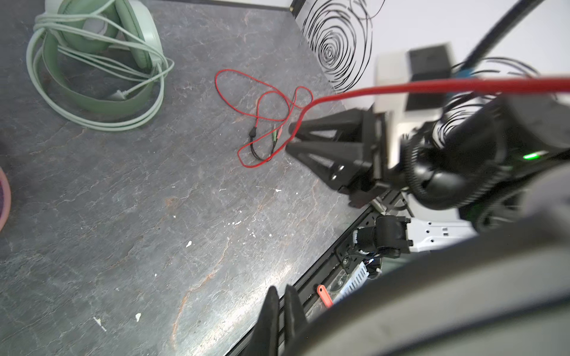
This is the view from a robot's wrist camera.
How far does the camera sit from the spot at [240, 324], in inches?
15in.

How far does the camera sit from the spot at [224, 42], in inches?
21in.

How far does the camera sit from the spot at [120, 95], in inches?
14in.

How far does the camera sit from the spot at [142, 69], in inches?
16in.

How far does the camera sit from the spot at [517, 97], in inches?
6in.

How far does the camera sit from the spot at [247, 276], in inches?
16in.

